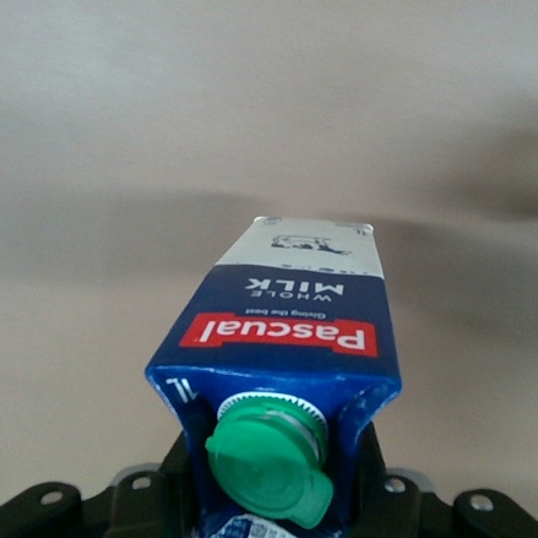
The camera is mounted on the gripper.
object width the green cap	0.031 m.
